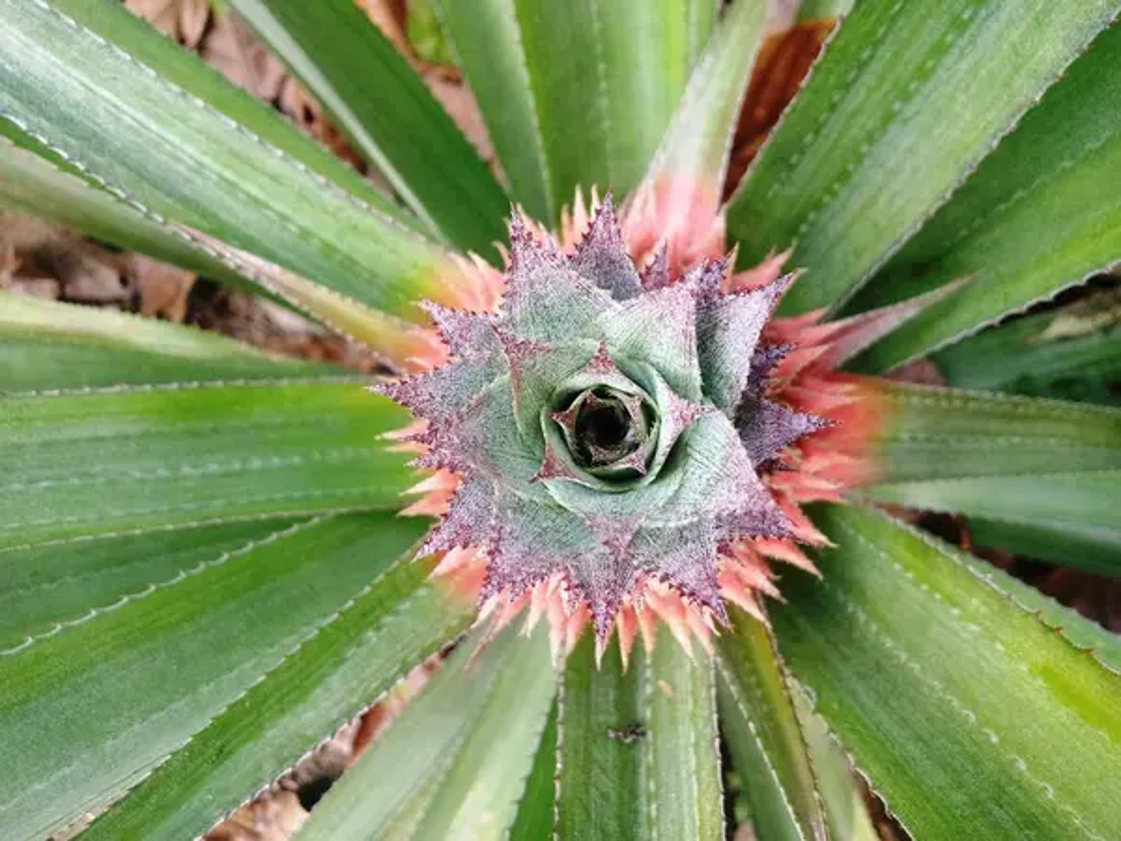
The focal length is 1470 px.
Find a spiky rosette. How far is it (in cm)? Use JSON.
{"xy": [608, 425], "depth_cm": 30.9}
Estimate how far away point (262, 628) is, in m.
0.377
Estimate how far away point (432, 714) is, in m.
0.417
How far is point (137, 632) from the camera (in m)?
0.357
